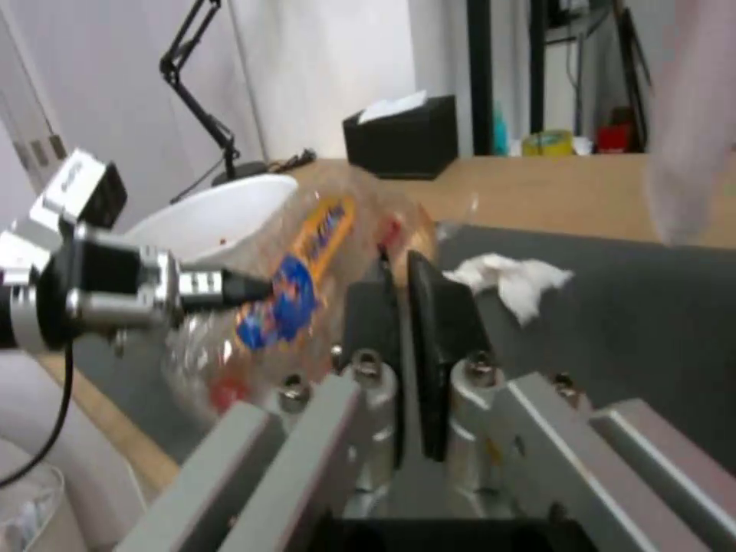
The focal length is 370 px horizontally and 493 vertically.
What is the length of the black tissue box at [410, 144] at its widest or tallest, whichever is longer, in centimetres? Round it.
Roughly 23 centimetres.
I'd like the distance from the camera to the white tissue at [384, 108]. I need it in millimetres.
Roughly 748 millimetres.
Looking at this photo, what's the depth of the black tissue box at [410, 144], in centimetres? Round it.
Roughly 72 centimetres.
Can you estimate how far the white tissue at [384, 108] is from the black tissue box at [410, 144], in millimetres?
Roughly 85 millimetres.
